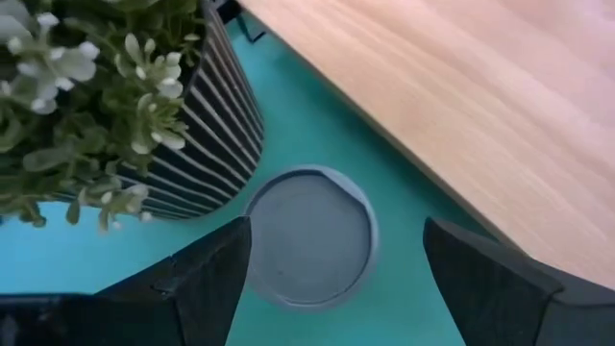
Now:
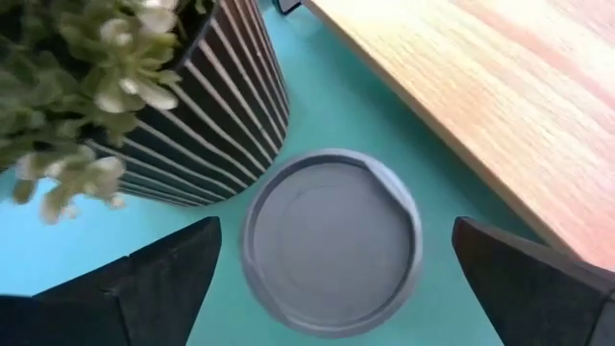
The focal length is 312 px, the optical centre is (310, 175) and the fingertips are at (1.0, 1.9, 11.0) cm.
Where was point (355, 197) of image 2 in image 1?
[321, 200]
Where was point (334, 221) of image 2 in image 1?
[307, 221]
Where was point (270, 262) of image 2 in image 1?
[263, 260]
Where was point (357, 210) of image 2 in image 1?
[324, 211]
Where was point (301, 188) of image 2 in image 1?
[280, 199]
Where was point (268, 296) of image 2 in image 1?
[261, 284]
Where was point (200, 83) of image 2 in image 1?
[193, 119]
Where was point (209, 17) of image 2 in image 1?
[196, 68]
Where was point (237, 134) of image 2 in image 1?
[223, 154]
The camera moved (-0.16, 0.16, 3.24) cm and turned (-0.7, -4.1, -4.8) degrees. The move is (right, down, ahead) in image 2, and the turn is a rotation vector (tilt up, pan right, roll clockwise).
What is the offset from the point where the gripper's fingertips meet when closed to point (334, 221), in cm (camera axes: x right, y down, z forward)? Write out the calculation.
Same point in image 1: (307, 221)
Lens distortion: small
Corrected for the turn = (307, 221) rotated by (0.7, 4.1, 4.8) degrees = (326, 218)
Shift in x = 326 − 334 = -8 px, too small to triangulate
Depth ≈ 12.1 cm
Right of the camera = (x − centre x) × depth ÷ focal length = (334 − 310) × 12.1 ÷ 312 = 0.9 cm
Down from the camera = (y − centre y) × depth ÷ focal length = (221 − 175) × 12.1 ÷ 312 = 1.8 cm
Offset = (right, down, depth) − fingertips = (0.9, 1.8, 12.1) − (1.0, 1.9, 11.0) = (-0.1, -0.1, 1.1) cm
Would the fingertips close on that exact spot? maybe
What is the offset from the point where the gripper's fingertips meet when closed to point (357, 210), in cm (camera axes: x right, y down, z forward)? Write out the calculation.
Same point in image 1: (324, 211)
Lens distortion: small
Corrected for the turn = (324, 211) rotated by (0.7, 4.1, 4.8) degrees = (343, 209)
Shift in x = 343 − 357 = -14 px
Pixels from centre = 343 − 310 = 33 px
Depth = (focal length × move right − pixels from centre × move ahead) ÷ shift = (312 × (-0.16) − 33 × 3.24) ÷ (-14) = (-49.92 − 106.92) ÷ (-14) = -156.84 ÷ (-14) = 11.2 cm
Right of the camera = (x − centre x) × depth ÷ focal length = (357 − 310) × 11.2 ÷ 312 = 1.7 cm
Down from the camera = (y − centre y) × depth ÷ focal length = (210 − 175) × 11.2 ÷ 312 = 1.3 cm
Offset = (right, down, depth) − fingertips = (1.7, 1.3, 11.2) − (1.0, 1.9, 11.0) = (0.7, -0.6, 0.2) cm
Would the fingertips close on that exact spot? yes
